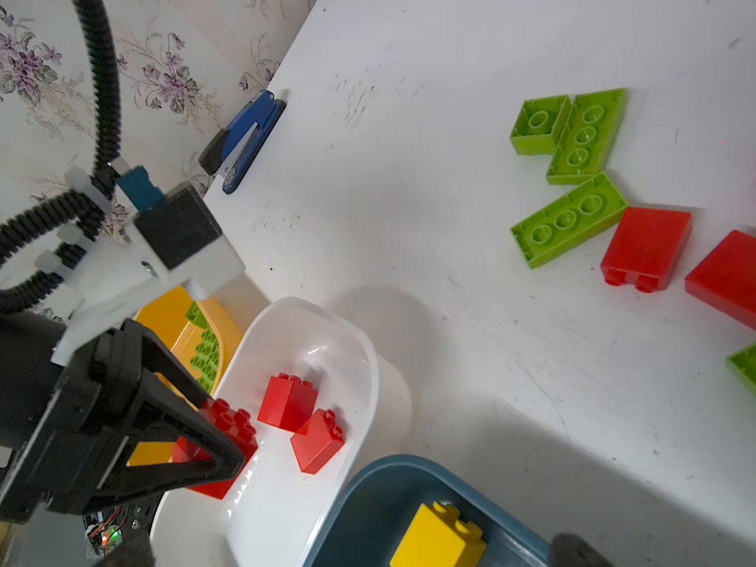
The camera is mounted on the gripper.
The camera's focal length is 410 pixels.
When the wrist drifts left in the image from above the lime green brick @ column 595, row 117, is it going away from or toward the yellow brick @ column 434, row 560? toward
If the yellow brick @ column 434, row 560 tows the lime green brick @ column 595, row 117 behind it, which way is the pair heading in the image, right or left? left
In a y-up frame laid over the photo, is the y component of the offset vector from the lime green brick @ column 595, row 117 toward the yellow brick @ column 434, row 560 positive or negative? negative
